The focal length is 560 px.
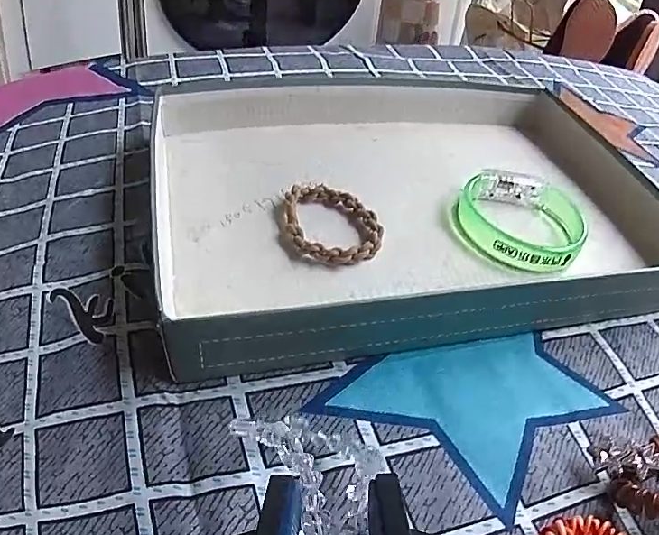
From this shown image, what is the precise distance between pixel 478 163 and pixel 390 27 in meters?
1.22

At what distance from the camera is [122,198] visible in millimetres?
303

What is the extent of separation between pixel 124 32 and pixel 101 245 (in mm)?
905

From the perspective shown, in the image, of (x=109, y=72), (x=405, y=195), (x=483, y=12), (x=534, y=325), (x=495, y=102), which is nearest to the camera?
(x=534, y=325)

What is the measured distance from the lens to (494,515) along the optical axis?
0.585 feet

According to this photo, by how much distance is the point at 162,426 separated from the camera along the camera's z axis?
7.62 inches

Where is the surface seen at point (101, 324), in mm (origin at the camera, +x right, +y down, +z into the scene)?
(-100, 23, 229)

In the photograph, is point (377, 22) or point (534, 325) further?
point (377, 22)

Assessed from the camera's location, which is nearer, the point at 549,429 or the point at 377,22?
the point at 549,429

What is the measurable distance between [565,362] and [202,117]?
0.27 metres

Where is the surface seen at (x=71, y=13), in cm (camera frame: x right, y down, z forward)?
(-58.3, -60.6, 109.3)

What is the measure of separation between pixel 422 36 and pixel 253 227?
137.5 centimetres

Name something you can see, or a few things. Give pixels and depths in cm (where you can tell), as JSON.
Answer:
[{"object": "green bangle", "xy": [524, 224]}, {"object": "clear bead chain", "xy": [320, 463]}, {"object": "braided brown bracelet", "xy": [329, 224]}, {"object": "teal tray", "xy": [420, 336], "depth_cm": 22.8}]

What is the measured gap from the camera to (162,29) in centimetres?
118.6

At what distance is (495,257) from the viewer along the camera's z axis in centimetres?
28.2

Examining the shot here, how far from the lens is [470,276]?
10.65 inches

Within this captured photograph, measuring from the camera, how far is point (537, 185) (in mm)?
315

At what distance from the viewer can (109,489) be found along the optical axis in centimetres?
17.4
